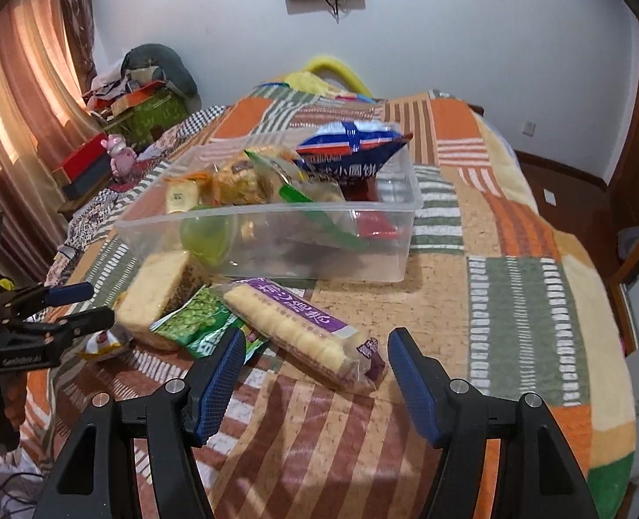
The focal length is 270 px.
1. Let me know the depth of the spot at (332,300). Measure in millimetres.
I'd say 197 mm.
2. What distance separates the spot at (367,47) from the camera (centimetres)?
Maybe 110.2 cm.
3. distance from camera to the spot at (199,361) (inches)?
3.4 in, roughly.
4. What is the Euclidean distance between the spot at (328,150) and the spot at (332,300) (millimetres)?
Looks like 111 mm.
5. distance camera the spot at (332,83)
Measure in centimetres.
Its depth is about 130.6 cm.
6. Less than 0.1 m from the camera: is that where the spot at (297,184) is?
no
